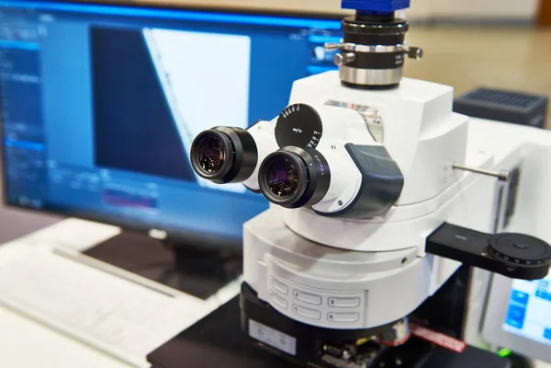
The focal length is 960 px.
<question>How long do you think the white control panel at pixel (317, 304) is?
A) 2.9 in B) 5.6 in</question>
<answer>A</answer>
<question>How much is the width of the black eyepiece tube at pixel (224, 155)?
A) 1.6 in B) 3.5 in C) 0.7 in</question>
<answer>A</answer>
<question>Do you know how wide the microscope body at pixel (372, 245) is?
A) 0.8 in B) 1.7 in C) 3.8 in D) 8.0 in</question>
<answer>D</answer>
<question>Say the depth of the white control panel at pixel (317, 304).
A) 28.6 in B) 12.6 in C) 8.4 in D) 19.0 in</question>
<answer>A</answer>
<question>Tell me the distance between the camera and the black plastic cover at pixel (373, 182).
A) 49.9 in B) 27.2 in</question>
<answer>B</answer>
